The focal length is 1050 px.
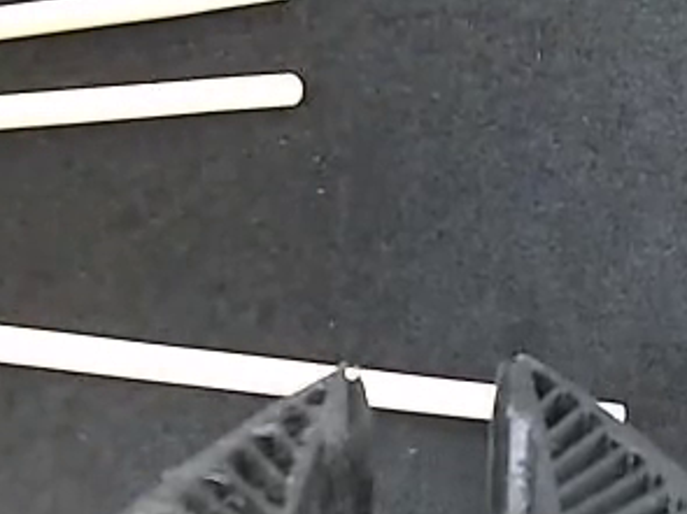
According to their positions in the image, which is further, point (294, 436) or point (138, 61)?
point (138, 61)

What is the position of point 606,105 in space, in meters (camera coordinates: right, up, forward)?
(0.050, 0.029, 0.197)

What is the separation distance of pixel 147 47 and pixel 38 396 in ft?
0.217

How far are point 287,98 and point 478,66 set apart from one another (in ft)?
0.121

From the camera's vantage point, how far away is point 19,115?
0.637ft

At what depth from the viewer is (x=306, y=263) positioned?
0.611ft

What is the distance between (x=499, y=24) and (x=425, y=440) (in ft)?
0.269

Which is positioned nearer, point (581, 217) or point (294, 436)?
point (294, 436)

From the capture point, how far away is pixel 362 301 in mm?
184

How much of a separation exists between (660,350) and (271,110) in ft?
0.271

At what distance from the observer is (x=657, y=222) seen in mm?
190

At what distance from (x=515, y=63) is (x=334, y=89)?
0.035m

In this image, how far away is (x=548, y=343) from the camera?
0.597 ft

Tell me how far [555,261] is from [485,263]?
0.042 ft

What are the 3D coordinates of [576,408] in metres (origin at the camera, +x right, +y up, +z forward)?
(0.027, -0.018, 0.122)

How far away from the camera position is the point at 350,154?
193mm

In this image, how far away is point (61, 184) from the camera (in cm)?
19.1

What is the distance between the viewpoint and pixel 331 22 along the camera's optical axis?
202 mm

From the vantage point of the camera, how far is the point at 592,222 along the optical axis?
0.622ft

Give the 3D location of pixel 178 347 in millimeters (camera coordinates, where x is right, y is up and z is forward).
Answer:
(-27, -15, 181)

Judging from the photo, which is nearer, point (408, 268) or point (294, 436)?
point (294, 436)
